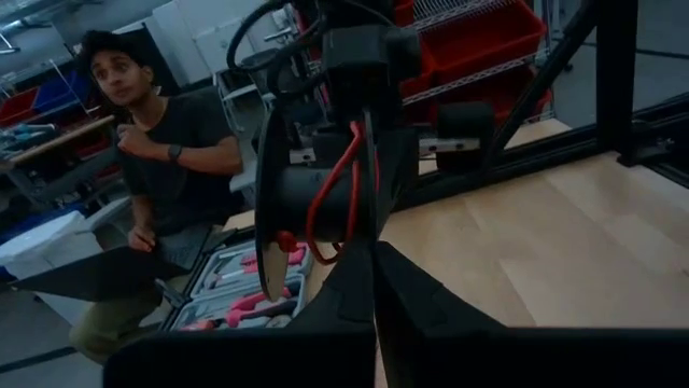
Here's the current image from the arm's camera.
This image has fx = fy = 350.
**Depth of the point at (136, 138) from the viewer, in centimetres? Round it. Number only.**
124

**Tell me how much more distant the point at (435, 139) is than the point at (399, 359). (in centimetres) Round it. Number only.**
19

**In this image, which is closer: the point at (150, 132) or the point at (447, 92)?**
point at (150, 132)

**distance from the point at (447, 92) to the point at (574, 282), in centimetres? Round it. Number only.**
167

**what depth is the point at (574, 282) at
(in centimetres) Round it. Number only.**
37

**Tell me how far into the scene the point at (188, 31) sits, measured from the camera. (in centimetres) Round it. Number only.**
423

